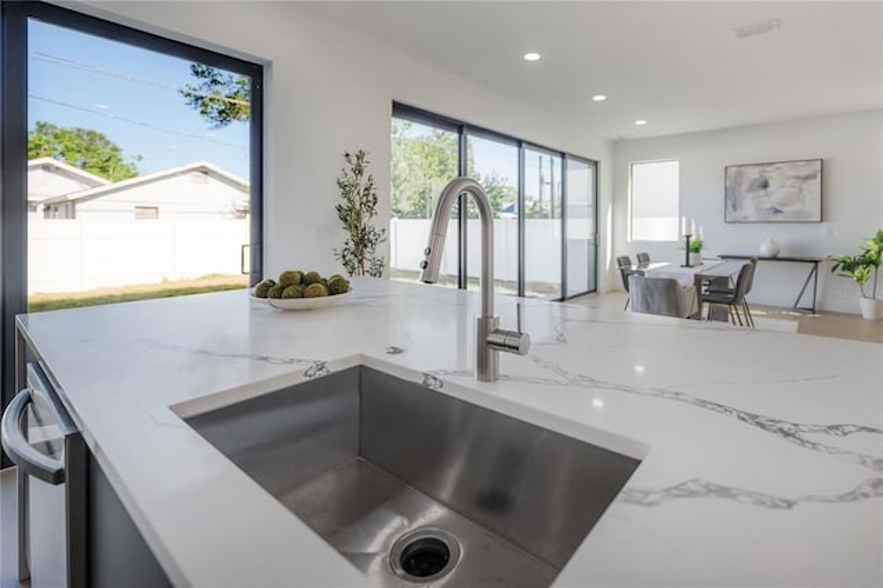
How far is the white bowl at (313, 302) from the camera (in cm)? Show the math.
Opposite edges: (266, 300), (350, 294)
Actual size: about 26.6 cm
Size in the image = sqrt((350 - 266)^2 + (300 - 294)^2) = 84 px
Focal length: about 490 px
Depth = focal length * actual size / size in the image = 490 * 26.6 / 84 = 155.2 cm
